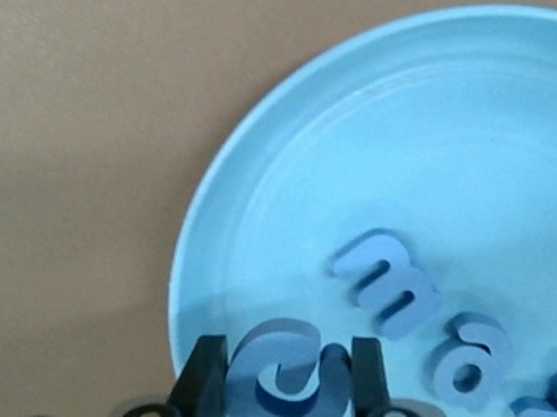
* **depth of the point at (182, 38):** 19.9 cm
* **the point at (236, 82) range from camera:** 20.2 cm
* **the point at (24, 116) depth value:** 20.9 cm
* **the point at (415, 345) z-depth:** 21.9 cm
